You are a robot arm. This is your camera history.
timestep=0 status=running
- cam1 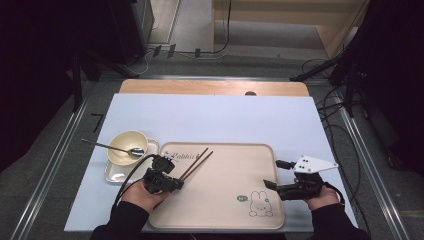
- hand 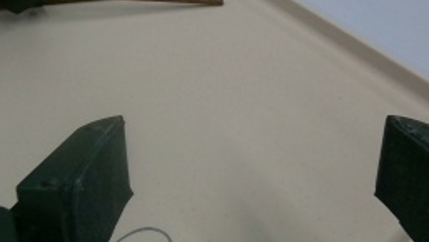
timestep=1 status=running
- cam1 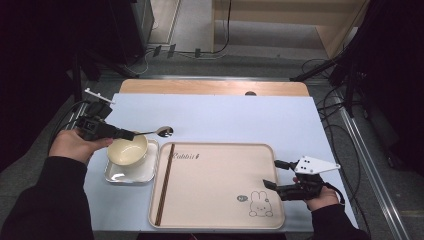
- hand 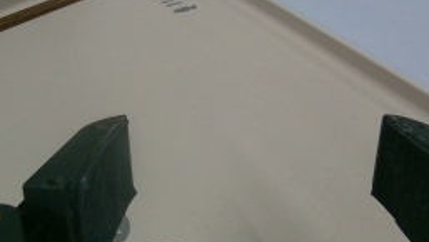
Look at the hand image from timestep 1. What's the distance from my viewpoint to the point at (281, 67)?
About 24.8 centimeters.
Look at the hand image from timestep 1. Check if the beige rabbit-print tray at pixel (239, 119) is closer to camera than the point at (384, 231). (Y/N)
N.
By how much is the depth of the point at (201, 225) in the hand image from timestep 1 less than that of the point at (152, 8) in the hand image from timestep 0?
10.8 centimeters.
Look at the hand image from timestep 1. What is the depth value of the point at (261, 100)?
About 22.9 centimeters.
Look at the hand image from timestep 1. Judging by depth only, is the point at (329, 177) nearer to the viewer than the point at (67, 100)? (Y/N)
Y.
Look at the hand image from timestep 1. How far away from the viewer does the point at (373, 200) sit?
About 17.4 centimeters.
